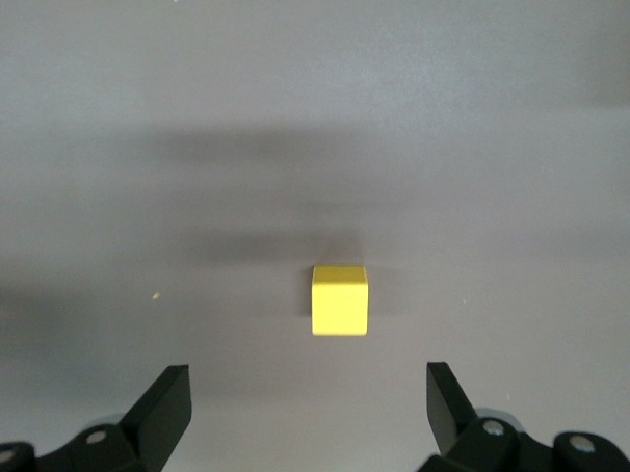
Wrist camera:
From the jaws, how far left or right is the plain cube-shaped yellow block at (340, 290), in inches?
0.7 to the right
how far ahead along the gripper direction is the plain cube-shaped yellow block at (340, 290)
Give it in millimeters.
186
